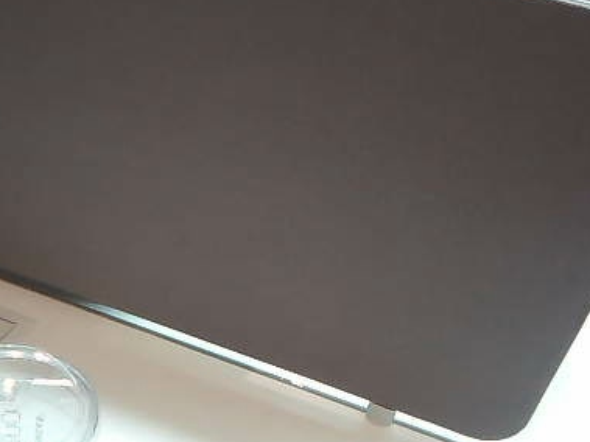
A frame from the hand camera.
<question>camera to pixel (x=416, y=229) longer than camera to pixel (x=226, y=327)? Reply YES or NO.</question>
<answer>NO</answer>
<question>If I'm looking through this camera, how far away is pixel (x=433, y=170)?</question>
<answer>approx. 0.464 m</answer>
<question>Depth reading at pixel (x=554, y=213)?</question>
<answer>approx. 0.455 m</answer>
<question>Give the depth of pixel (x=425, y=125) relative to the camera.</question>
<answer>approx. 0.454 m</answer>
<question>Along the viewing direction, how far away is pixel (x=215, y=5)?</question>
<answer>approx. 0.458 m</answer>
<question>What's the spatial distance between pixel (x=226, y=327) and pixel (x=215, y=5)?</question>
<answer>approx. 0.251 m</answer>
